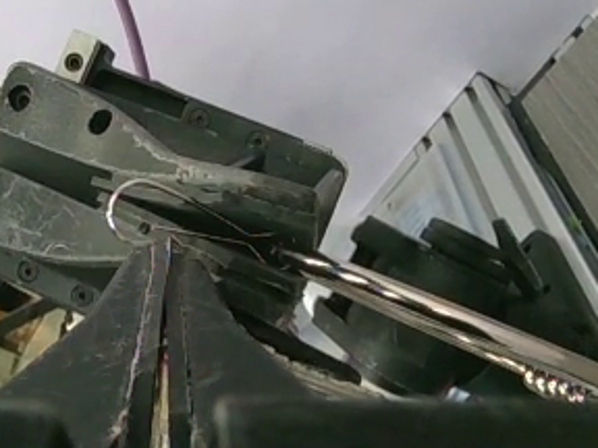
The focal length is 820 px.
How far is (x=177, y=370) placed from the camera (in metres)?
0.09

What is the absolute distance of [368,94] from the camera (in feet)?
2.40

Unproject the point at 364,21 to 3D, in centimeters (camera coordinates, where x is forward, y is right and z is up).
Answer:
(68.9, 5.4, 17.0)

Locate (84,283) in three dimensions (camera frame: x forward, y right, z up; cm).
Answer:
(21.7, -5.9, -1.6)

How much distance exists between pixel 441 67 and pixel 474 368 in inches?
14.56

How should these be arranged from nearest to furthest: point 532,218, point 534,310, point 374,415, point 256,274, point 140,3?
point 374,415, point 256,274, point 534,310, point 532,218, point 140,3

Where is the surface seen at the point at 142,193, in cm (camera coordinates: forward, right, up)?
(18.0, -3.5, 0.7)

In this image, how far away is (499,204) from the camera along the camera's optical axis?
2.014 feet

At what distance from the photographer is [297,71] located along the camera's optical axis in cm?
71.4

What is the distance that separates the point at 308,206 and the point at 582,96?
480mm

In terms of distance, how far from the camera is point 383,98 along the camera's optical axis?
737 mm

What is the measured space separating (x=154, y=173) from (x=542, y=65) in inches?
21.83

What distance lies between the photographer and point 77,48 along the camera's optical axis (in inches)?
9.40

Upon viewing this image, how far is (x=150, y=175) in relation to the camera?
0.590 ft

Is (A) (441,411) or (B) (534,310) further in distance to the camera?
(B) (534,310)

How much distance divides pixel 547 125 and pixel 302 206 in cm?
49.2

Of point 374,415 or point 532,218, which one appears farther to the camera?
point 532,218

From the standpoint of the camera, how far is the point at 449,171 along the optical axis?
2.281 feet

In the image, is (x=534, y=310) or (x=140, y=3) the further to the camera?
(x=140, y=3)

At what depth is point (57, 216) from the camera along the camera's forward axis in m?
0.20

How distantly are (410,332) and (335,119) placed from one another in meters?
0.38

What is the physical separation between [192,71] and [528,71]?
0.947ft

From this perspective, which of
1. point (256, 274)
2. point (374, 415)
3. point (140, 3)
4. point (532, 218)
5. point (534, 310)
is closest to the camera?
point (374, 415)
